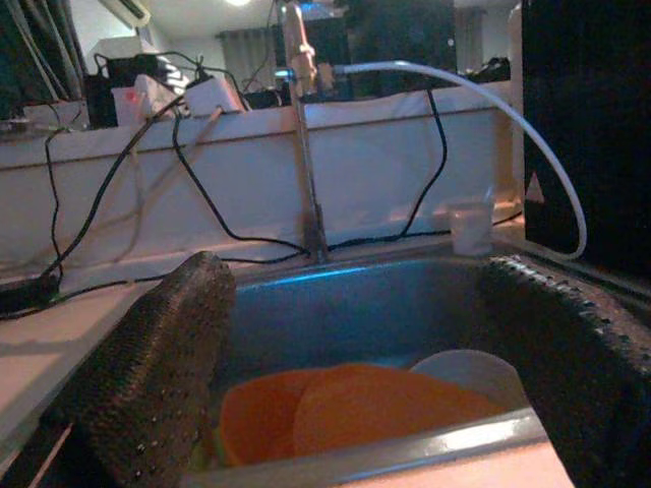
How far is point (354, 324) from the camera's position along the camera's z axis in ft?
1.990

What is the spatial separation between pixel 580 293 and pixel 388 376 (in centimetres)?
45.4

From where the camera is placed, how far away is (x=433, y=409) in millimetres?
454

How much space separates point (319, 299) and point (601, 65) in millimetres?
430

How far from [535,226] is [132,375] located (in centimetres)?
59.3

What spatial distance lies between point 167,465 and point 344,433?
38.1 centimetres

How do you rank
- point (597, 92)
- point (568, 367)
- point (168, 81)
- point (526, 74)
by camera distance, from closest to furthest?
point (568, 367) < point (597, 92) < point (526, 74) < point (168, 81)

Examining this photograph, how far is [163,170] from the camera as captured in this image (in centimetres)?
60.6

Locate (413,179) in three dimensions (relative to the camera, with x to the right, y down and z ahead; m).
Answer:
(0.133, -0.108, 0.679)

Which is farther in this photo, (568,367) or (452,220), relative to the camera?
(452,220)

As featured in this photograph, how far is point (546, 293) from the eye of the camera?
79 mm

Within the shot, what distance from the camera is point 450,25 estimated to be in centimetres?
66.3

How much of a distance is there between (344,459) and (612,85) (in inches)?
16.84

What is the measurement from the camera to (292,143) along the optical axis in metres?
0.625

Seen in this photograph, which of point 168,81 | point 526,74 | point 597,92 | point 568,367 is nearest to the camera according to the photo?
point 568,367

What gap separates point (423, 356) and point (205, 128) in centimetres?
45.5

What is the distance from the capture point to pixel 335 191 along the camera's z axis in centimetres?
66.9

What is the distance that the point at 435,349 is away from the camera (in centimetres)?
59.7

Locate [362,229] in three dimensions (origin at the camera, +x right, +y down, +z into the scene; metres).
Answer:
(0.050, -0.026, 0.689)

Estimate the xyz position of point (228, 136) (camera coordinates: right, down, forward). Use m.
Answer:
(-0.153, -0.159, 0.602)

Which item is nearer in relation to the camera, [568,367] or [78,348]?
[568,367]

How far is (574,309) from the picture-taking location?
7.2 centimetres

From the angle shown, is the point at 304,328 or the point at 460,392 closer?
the point at 460,392
